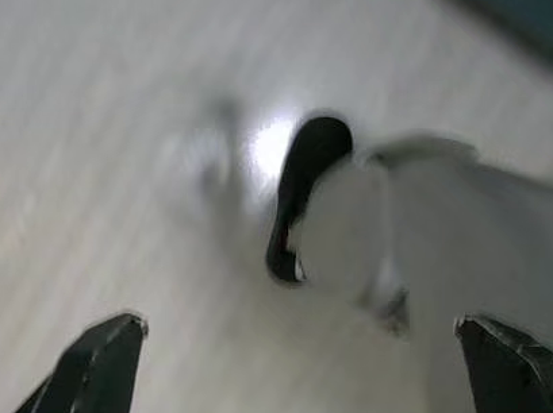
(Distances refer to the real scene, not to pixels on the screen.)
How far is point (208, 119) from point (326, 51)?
5.6 inches
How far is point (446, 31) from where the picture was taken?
22.7 inches
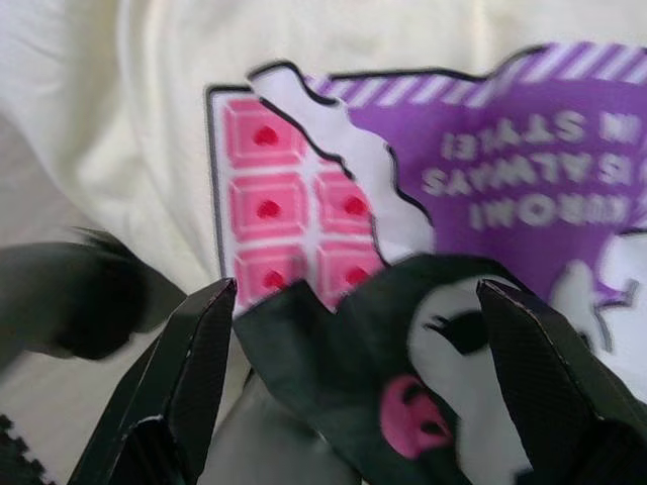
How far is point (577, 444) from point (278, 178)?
4.5 inches
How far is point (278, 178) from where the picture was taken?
5.9 inches
